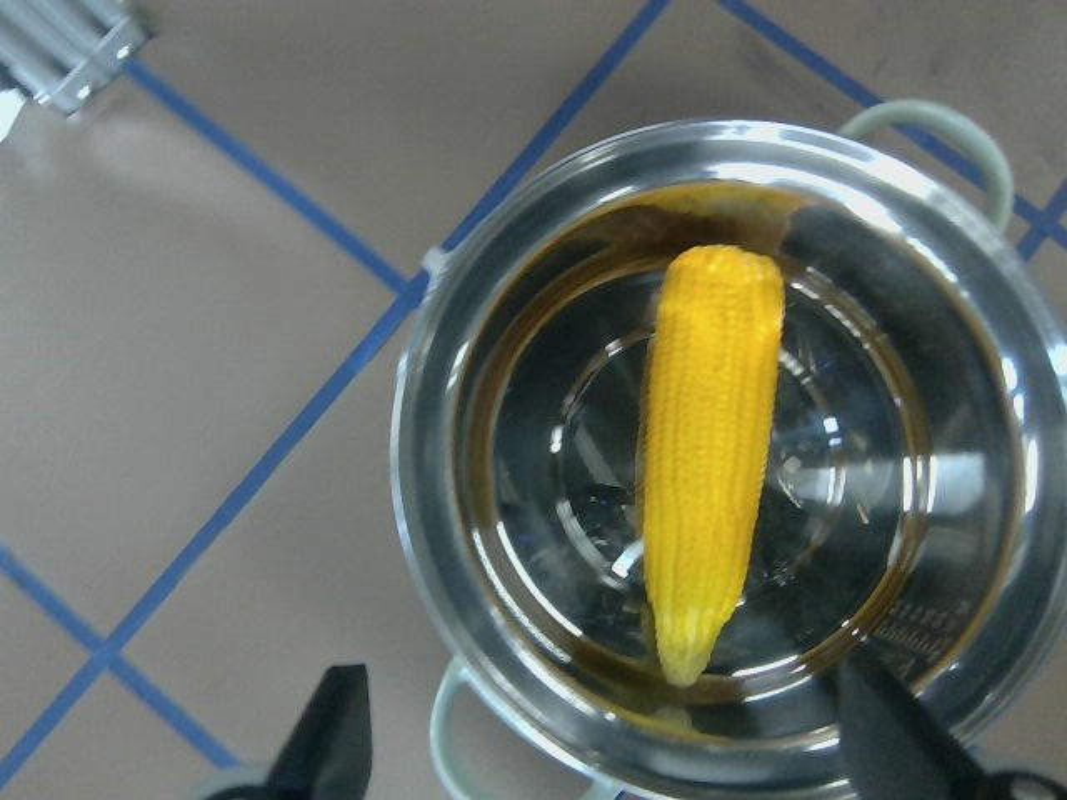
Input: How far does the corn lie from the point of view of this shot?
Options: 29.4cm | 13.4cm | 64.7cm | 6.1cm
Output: 29.4cm
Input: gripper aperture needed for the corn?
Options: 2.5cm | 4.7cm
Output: 4.7cm
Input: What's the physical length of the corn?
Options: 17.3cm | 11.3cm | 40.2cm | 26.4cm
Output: 17.3cm
